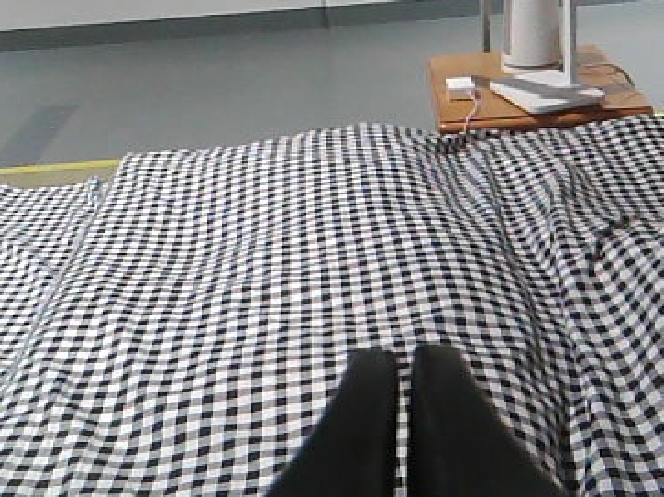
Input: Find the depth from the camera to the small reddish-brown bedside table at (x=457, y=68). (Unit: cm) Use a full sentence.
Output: The camera sees the small reddish-brown bedside table at (x=457, y=68) at a depth of 195.4 centimeters.
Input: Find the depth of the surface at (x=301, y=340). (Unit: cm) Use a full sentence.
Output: The camera sees the surface at (x=301, y=340) at a depth of 86.6 centimeters.
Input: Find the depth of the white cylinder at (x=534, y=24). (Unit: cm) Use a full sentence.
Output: The camera sees the white cylinder at (x=534, y=24) at a depth of 183.8 centimeters.
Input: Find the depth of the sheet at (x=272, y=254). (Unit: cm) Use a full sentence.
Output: The camera sees the sheet at (x=272, y=254) at a depth of 105.8 centimeters.
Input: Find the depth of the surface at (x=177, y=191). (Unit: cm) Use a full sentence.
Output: The camera sees the surface at (x=177, y=191) at a depth of 129.7 centimeters.
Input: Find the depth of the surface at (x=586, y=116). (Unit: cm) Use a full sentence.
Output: The camera sees the surface at (x=586, y=116) at a depth of 163.1 centimeters.
